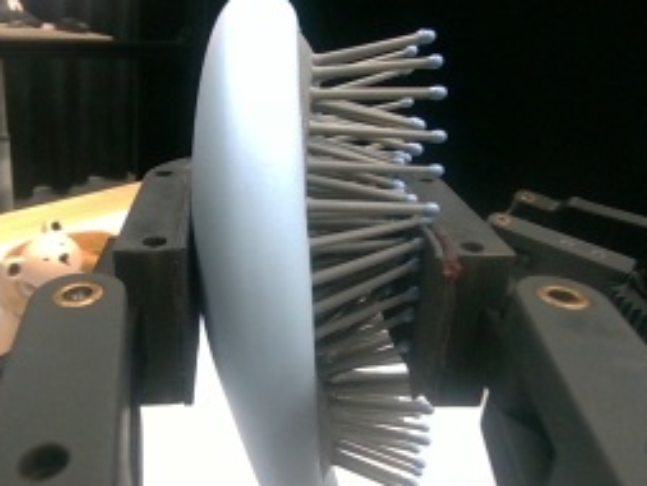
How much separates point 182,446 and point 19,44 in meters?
1.12

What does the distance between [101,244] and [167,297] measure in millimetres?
256

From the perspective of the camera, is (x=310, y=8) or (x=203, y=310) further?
(x=310, y=8)

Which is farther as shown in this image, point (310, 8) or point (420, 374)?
point (310, 8)

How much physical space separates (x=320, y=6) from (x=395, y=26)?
217mm

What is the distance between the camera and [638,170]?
1092mm

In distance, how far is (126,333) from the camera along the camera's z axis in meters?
0.07

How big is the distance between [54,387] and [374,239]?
60 millimetres

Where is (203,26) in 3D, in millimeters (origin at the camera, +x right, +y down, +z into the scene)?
(-332, -593, 1499)

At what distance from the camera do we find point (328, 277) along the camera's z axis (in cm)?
9.7

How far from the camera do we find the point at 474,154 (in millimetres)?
1249

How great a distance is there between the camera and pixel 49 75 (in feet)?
6.60

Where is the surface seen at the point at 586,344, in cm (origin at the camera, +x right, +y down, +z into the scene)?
(3.2, 1.2, 7.1)

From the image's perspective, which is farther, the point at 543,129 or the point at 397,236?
the point at 543,129

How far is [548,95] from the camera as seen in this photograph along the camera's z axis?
1.14m

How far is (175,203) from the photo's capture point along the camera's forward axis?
98mm

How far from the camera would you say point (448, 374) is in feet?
0.31

